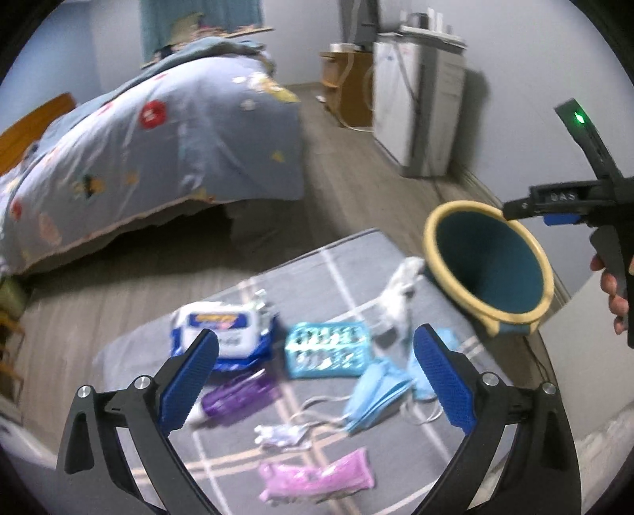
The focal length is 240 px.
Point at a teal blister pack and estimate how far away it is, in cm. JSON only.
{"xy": [329, 349], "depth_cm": 27.1}
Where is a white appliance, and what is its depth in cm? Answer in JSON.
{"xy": [420, 107], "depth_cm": 69.6}
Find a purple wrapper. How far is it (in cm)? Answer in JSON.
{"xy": [237, 399], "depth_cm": 22.0}
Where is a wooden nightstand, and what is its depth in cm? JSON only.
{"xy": [348, 87], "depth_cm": 114.6}
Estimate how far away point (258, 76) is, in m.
0.433
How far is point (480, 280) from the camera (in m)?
0.481
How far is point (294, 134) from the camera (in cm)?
49.2
